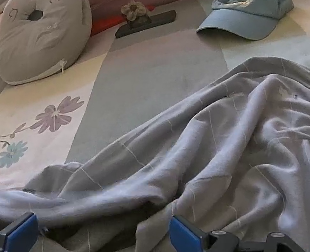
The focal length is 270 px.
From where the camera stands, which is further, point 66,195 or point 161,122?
point 161,122

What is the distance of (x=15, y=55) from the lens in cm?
63.0

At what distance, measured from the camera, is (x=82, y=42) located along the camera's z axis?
628 millimetres

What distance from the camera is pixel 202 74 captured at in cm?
40.6

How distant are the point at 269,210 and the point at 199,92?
19.3 cm

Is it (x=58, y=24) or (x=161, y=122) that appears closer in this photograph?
(x=161, y=122)

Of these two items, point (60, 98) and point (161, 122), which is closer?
point (161, 122)

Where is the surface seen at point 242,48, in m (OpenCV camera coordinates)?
(0.154, -0.135, 0.434)

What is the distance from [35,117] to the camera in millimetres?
486

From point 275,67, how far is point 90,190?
0.282 metres

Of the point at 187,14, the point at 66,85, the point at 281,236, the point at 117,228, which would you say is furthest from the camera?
the point at 187,14

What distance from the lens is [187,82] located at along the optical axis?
0.403m

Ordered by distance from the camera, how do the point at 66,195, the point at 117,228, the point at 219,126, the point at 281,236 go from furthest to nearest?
the point at 219,126 → the point at 66,195 → the point at 117,228 → the point at 281,236

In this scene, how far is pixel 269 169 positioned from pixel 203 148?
7.4 centimetres

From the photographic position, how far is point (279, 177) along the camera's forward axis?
0.709ft

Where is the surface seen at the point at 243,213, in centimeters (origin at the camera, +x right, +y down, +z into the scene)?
(7.6, 6.9, 20.6)

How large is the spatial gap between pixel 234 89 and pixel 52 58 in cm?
44.9

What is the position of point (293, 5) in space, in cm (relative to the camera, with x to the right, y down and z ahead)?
(32.1, -27.5, 50.3)

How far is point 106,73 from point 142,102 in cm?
15.3

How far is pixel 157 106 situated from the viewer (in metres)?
0.379

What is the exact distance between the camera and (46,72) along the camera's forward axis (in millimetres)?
612

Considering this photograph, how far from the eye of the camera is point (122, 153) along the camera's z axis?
0.951ft

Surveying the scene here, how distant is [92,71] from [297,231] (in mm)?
485
